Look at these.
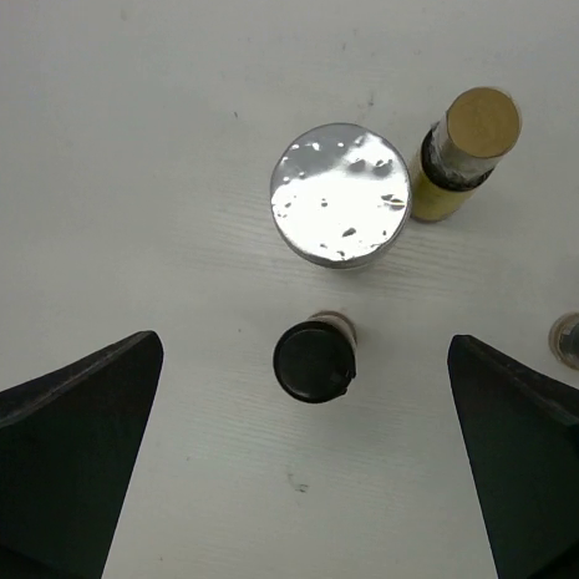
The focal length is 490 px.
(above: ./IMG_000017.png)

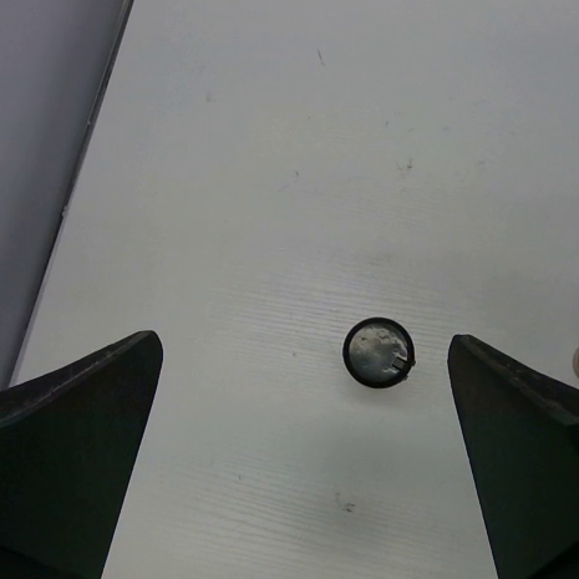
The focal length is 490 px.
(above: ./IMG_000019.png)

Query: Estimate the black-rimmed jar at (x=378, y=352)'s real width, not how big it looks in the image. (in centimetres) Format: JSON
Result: {"value_cm": 4.0}
